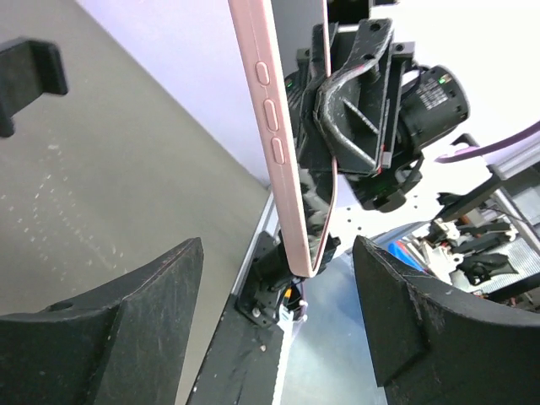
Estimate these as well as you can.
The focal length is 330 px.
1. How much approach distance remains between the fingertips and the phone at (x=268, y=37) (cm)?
2.7
